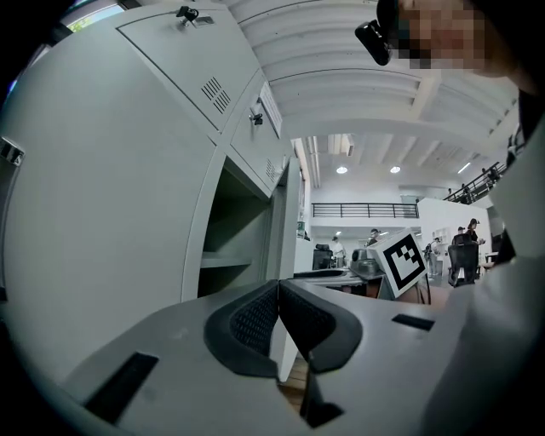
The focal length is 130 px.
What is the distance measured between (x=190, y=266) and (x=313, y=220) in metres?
6.486

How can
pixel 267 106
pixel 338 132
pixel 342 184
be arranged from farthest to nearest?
pixel 342 184, pixel 338 132, pixel 267 106

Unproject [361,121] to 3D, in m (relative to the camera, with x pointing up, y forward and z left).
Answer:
(1.120, 1.117, -0.999)

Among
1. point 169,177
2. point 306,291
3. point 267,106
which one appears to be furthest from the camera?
point 267,106

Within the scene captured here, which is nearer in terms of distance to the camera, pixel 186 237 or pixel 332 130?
pixel 186 237

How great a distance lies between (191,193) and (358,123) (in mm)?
1822

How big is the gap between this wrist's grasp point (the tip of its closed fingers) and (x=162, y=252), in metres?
0.147

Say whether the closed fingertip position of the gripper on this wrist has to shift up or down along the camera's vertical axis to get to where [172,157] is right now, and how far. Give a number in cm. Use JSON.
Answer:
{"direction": "up", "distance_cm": 13.1}

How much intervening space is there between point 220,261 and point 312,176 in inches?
259.44

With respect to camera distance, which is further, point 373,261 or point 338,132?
point 338,132

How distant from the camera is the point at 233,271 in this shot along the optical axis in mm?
448

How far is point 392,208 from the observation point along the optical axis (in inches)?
196.16

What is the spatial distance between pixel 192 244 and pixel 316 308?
0.182 m

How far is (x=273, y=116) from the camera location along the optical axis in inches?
18.05

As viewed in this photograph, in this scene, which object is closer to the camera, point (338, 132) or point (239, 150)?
point (239, 150)

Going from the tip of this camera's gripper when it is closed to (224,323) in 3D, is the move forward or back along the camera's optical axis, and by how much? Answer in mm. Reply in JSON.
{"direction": "back", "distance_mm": 62}

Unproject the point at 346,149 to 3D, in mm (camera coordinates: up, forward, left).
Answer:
(2729, 4403, -2826)

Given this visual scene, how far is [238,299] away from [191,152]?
0.200 metres

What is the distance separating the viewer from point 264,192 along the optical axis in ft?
1.315

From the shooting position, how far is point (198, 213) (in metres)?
0.182

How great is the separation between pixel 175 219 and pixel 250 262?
1.068 feet

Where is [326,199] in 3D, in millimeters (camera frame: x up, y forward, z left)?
(916, 6183, -2584)

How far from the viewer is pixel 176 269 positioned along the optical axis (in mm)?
142

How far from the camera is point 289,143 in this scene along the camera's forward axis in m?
0.678

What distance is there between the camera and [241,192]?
1.427 ft

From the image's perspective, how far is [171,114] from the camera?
0.115m

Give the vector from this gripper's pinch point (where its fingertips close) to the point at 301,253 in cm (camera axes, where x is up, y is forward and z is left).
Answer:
(-17.2, 68.4, -16.3)
